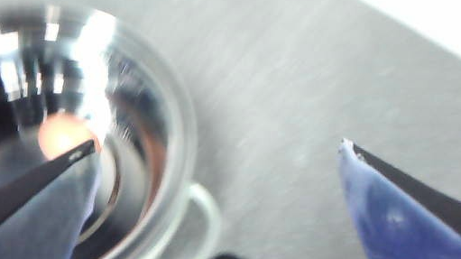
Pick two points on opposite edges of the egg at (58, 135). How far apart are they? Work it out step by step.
True size ≈ 5.0 cm
Endpoints: (38, 139), (90, 129)
Apparent size = √((90 - 38)² + (139 - 129)²) = 53 px
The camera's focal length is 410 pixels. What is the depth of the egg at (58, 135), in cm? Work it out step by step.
Depth = focal length × true size / apparent size = 410 × 5.0 / 53 = 38.7 cm
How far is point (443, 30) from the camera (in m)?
0.655
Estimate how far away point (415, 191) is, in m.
0.093
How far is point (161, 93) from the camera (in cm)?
32.9
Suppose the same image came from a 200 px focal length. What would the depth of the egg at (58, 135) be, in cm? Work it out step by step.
Depth = focal length × true size / apparent size = 200 × 5.0 / 53 = 18.9 cm
